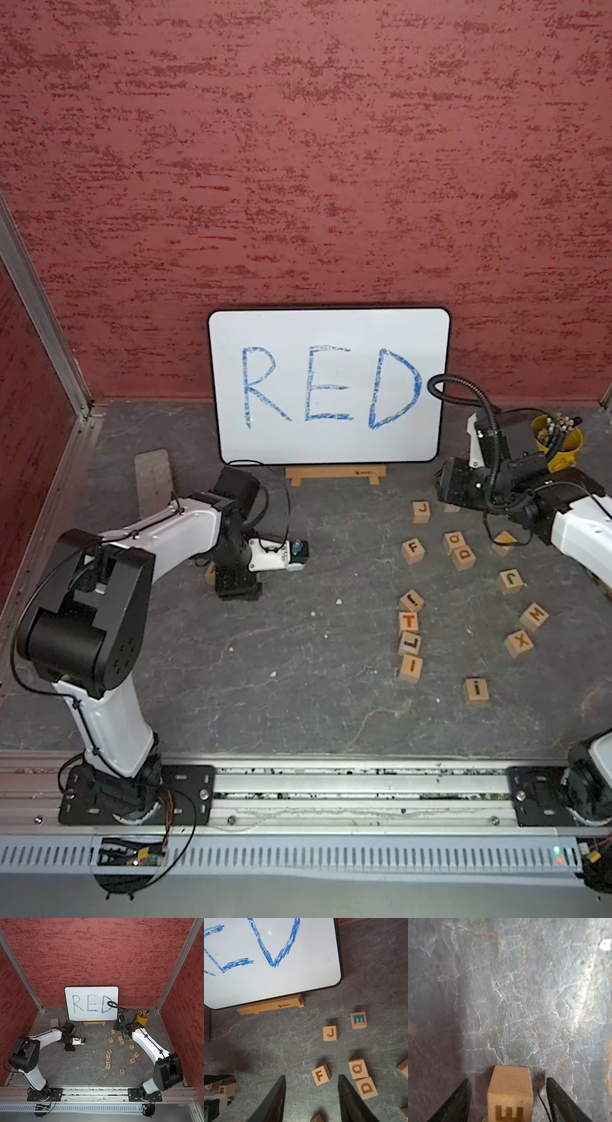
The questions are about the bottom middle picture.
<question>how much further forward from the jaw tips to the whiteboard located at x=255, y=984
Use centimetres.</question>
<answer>I'd say 21.1 centimetres.</answer>
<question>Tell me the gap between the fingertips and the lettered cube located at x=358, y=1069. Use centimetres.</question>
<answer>Around 16.0 centimetres to the lettered cube located at x=358, y=1069.</answer>
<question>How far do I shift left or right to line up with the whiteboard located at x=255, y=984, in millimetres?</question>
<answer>My estimate is 133 millimetres left.</answer>
